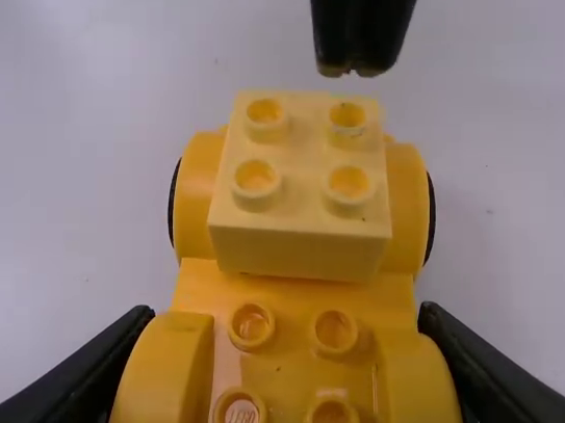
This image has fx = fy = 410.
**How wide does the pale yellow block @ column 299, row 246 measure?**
It measures about 3.2 cm.

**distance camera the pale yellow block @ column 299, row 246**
Around 7.7 cm.

